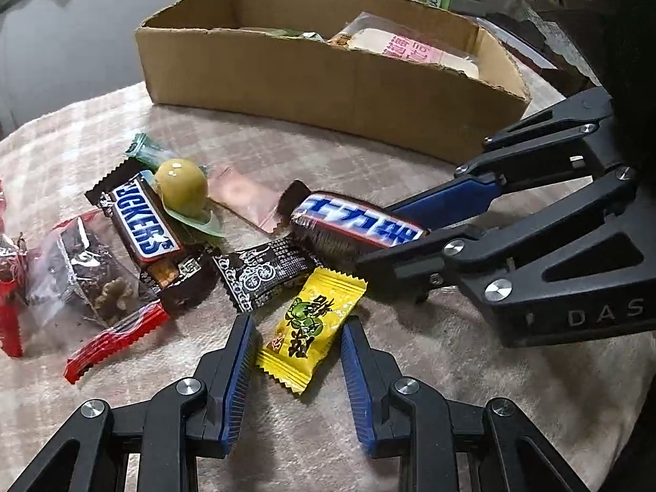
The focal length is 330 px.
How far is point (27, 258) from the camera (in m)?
0.112
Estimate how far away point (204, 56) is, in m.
0.167
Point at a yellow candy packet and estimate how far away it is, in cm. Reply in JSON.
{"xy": [328, 296], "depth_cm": 12.3}
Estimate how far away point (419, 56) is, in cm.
19.0
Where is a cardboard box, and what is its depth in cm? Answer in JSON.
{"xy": [196, 60], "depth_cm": 17.1}
